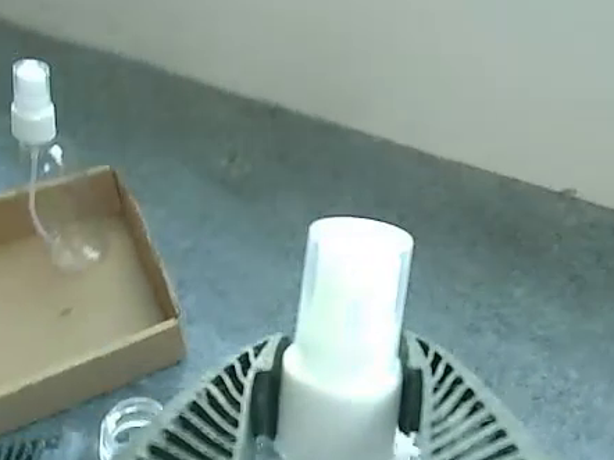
> From the spot at (370, 332), how far is the spot at (78, 216)?
A. 8 cm
B. 37 cm
C. 17 cm
D. 4 cm
B. 37 cm
> Work out how far the spot at (336, 45) is from the camera's viewpoint.
A. 51 cm
B. 88 cm
A. 51 cm
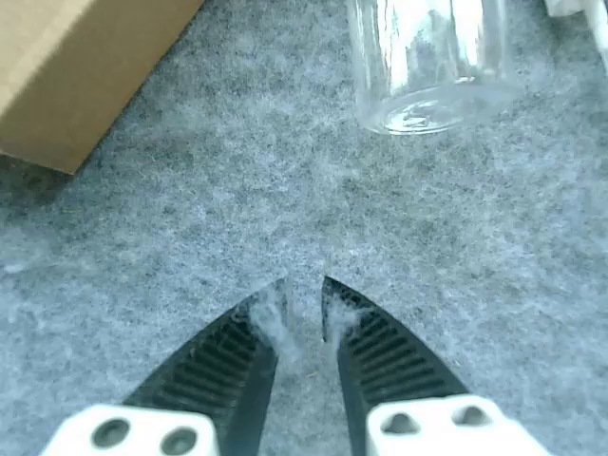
> From the spot at (75, 408), how far is the spot at (318, 66)?
A. 8 cm
B. 22 cm
C. 13 cm
C. 13 cm
> Work out how far the spot at (339, 199) is from the camera's viewpoint.
A. 7 cm
B. 14 cm
B. 14 cm
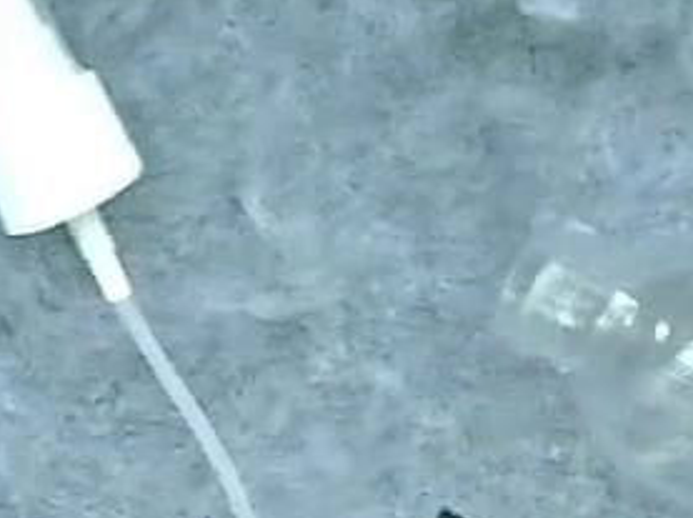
> From the spot at (88, 416), how far is the spot at (41, 136)?
A. 6 cm
B. 4 cm
C. 9 cm
A. 6 cm
> Work out how far the spot at (524, 319) is from the camera's viewpoint.
A. 36 cm
B. 19 cm
B. 19 cm
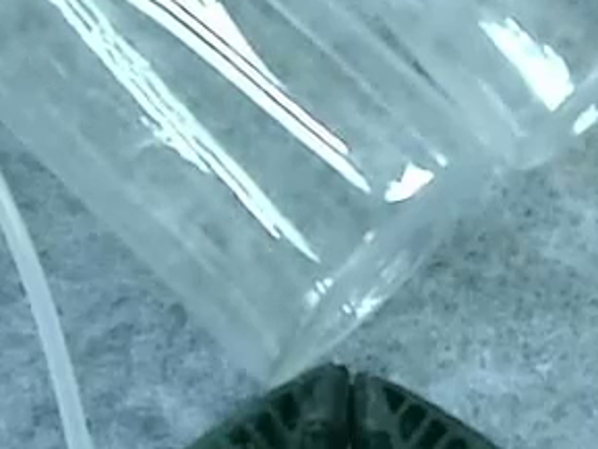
> From the spot at (100, 170), how far is the spot at (321, 425)?
A. 6 cm
B. 25 cm
C. 12 cm
A. 6 cm
> Work out how far the spot at (143, 9) is from the camera's viewpoint.
A. 2 cm
B. 4 cm
C. 14 cm
D. 7 cm
C. 14 cm
